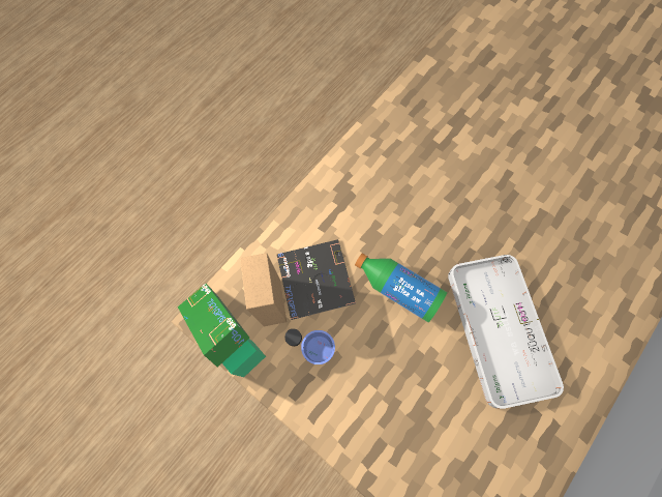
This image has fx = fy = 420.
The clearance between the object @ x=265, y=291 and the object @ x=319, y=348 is 0.053 m.
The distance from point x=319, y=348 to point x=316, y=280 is 0.139 m.
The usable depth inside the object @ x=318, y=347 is 0.032 m.
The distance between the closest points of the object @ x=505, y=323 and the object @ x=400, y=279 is 0.025 m.
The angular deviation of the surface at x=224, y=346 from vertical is 40 deg.
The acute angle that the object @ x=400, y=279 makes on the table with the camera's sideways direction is 33 deg.
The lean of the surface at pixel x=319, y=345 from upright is 90 deg.
